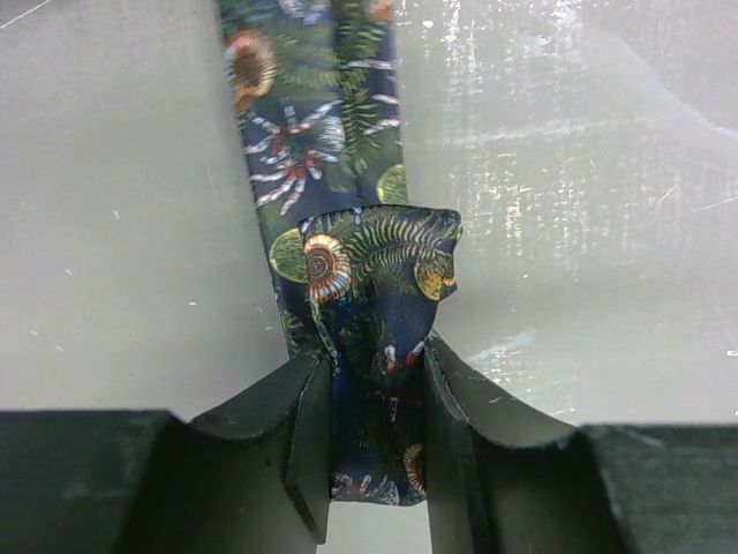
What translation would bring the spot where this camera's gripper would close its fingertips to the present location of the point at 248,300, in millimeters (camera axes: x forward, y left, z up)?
(5, 44, 11)

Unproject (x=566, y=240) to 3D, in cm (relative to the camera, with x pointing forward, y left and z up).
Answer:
(14.2, -6.1, 1.2)

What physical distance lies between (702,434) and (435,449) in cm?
6.0

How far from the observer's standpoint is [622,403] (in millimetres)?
152

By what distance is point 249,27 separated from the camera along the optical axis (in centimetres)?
13.0

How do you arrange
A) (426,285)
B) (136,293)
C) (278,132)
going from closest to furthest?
(426,285)
(278,132)
(136,293)

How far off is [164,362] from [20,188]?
0.252 ft

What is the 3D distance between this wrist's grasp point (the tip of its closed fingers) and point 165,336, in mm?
76

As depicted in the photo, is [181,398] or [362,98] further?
[181,398]

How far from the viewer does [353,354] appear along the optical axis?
123 mm

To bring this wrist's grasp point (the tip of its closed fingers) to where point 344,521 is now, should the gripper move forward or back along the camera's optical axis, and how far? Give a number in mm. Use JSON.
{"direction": "forward", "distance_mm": 21}

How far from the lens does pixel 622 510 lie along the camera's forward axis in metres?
0.029

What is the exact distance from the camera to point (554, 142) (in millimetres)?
136

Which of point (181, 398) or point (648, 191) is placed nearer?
point (648, 191)

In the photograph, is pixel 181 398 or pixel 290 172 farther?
pixel 181 398

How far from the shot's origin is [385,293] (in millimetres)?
116

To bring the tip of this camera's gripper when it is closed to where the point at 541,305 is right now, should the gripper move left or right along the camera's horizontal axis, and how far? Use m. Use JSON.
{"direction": "right", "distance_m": 0.054}

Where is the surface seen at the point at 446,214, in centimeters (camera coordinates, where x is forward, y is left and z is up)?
(11.5, -1.8, 1.6)

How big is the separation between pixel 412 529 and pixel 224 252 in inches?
4.85

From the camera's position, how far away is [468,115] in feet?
0.448

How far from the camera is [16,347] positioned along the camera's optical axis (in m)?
0.165

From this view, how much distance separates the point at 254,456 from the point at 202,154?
122 mm

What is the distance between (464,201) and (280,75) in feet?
0.219

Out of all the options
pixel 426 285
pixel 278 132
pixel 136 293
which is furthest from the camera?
pixel 136 293

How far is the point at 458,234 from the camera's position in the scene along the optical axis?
0.116 metres

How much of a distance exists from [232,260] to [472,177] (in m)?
0.083

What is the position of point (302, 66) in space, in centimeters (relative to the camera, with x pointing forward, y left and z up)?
(12.9, 2.1, 6.1)
